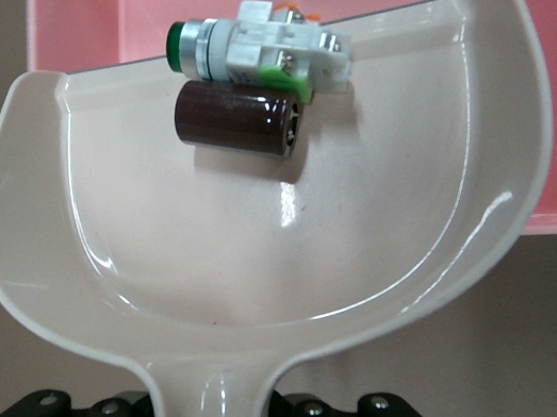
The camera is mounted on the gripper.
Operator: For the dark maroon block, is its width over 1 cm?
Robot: Yes
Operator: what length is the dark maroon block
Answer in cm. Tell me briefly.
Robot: I'd say 4.9 cm.
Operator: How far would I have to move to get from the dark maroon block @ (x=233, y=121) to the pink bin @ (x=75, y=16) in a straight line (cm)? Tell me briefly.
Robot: roughly 23.4 cm
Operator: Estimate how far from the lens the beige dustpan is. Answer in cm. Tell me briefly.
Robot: About 16.8 cm.
